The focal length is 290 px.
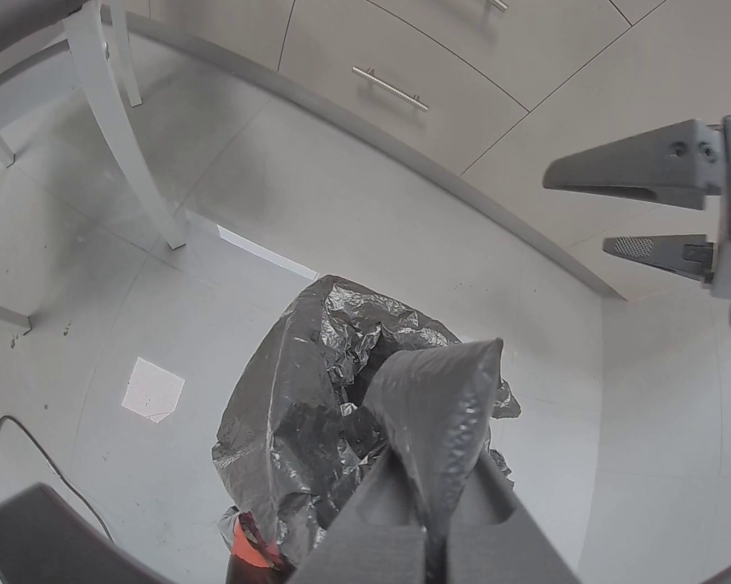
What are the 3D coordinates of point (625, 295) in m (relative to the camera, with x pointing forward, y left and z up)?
(0.731, -0.880, -0.033)

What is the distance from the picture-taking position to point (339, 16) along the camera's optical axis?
0.355m

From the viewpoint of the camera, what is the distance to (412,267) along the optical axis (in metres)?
0.612

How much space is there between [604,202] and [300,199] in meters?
0.668

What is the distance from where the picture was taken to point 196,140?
1.692ft

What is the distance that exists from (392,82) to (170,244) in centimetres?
47.9

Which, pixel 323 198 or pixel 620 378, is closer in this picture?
pixel 323 198

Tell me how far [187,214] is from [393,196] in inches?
16.86

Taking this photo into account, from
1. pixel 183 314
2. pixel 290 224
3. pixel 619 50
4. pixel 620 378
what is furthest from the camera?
pixel 620 378

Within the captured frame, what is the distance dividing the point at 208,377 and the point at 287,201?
0.347 metres

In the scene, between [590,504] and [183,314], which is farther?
[590,504]

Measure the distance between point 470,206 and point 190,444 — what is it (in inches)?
31.39

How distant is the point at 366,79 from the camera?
0.436 m

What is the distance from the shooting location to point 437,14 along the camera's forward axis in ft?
0.992

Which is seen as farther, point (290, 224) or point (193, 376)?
point (290, 224)

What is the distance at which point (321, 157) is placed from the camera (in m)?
0.601

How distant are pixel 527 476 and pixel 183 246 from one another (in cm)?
89.6

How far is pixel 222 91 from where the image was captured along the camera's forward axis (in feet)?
1.827

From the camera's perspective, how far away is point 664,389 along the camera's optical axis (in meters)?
0.537

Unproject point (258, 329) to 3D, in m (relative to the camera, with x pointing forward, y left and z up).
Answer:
(0.489, 0.182, -0.065)

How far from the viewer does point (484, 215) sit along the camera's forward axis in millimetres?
726

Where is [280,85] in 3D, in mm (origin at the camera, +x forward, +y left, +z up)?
(582, 223, 474)

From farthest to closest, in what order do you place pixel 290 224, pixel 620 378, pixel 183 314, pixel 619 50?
pixel 620 378 > pixel 290 224 > pixel 183 314 > pixel 619 50
